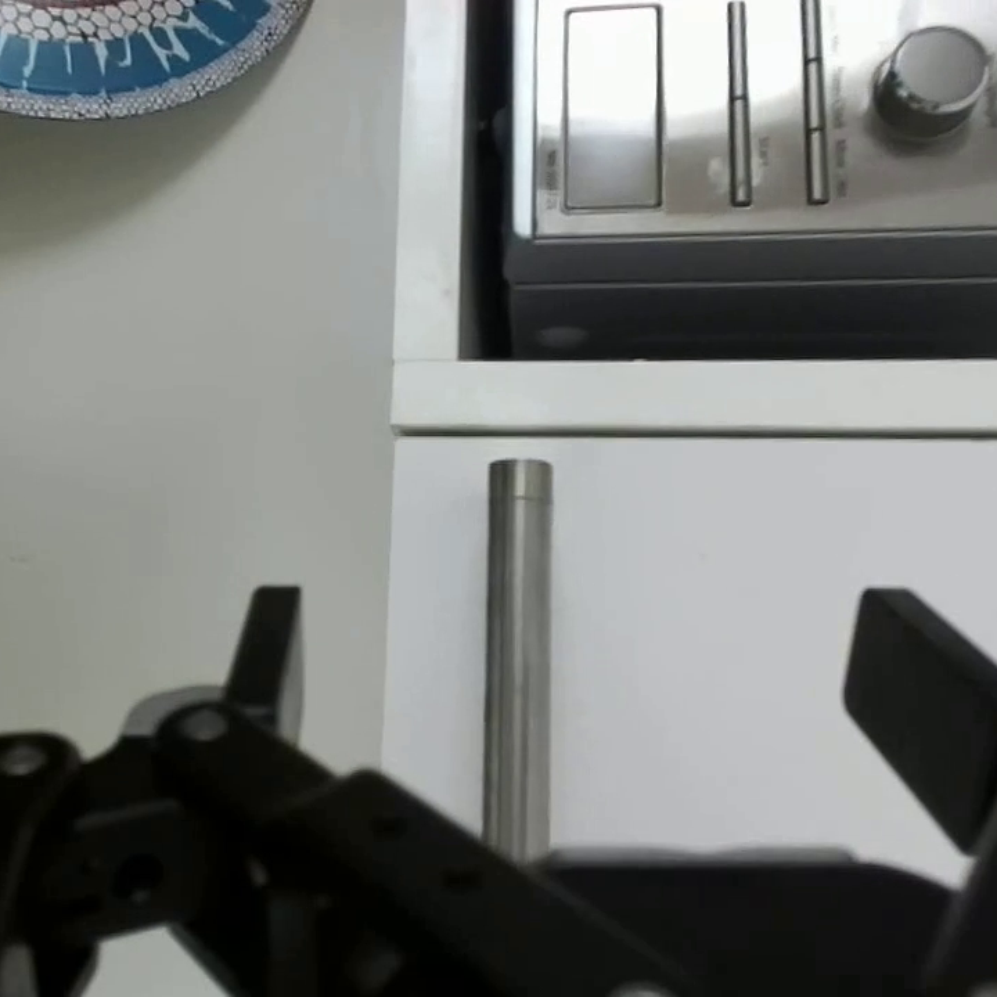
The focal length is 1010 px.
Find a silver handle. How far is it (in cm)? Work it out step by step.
Pixel: (518, 651)
Endpoints: (484, 661), (551, 661)
Size in the image = 551 - 484 = 67 px
True size: about 1.6 cm
Distance from the camera = focal length * true size / size in the image = 1010 * 1.6 / 67 = 24.1 cm
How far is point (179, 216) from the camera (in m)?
0.714
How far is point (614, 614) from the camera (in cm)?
26.6
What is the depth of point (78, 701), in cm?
66.0
